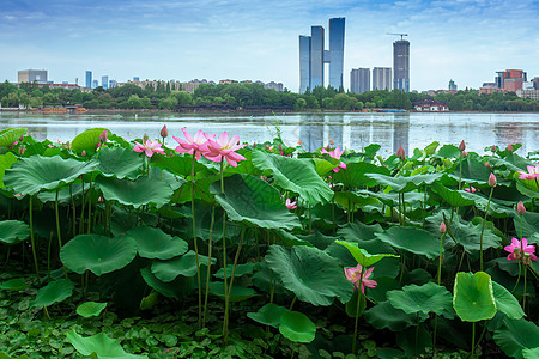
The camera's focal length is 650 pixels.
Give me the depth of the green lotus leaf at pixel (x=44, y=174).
3.7 m.

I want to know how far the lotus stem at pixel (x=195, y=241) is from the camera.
3.3 m.

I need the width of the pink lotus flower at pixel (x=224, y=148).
0.2 m.

